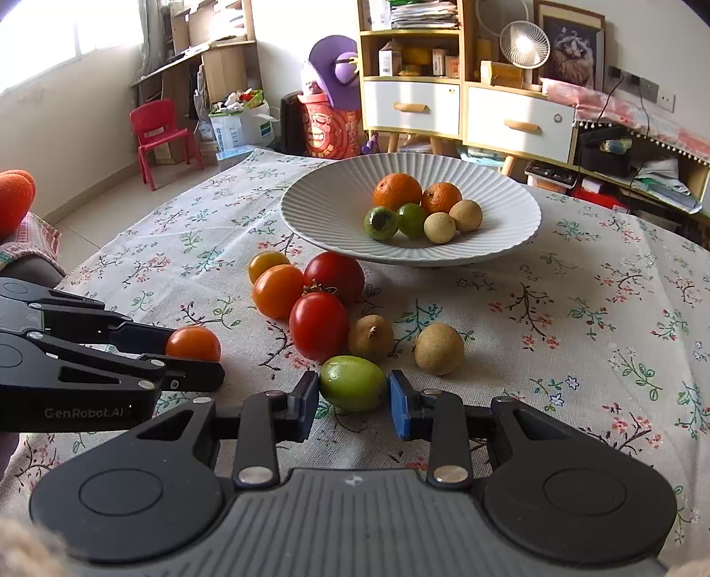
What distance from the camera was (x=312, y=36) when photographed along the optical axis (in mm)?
1213

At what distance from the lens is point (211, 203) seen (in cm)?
38.1

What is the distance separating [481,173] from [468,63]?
90.0cm

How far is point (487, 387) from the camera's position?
158 mm

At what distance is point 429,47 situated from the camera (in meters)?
0.946

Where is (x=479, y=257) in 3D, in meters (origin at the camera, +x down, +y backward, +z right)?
(-0.025, -0.176, 0.072)

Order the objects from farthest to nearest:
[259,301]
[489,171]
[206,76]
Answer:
[206,76], [489,171], [259,301]

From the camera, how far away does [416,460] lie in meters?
0.137

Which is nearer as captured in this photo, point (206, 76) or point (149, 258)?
point (149, 258)

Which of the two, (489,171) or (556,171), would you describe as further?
(556,171)

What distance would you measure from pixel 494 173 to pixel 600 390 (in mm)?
224

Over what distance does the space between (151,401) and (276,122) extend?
171.3 centimetres

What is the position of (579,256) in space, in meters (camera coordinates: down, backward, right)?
(-0.039, -0.238, 0.199)

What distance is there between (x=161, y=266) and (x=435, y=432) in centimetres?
30.2

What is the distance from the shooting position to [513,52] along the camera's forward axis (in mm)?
792

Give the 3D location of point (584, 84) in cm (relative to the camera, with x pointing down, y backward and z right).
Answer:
(-80.5, -78.7, 85.8)

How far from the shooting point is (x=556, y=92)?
0.735 meters

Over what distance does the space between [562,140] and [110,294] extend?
1172 millimetres

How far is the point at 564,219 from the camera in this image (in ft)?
0.941

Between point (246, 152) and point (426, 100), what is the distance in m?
0.816

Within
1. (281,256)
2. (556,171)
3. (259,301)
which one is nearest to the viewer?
(259,301)

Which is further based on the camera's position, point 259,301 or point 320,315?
point 259,301

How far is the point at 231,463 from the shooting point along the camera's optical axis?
5.45 inches
